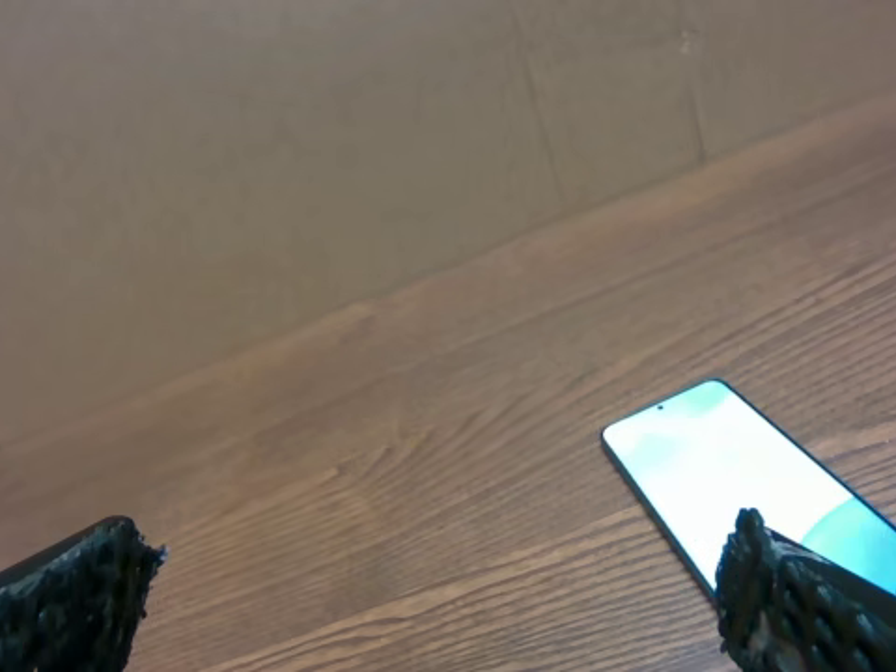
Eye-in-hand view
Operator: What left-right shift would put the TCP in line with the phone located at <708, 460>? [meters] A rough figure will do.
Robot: 0.13 meters right
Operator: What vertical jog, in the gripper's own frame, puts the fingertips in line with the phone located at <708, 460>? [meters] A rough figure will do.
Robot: 0.11 meters down
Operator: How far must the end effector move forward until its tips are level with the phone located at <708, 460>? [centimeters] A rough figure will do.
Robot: 17 centimeters
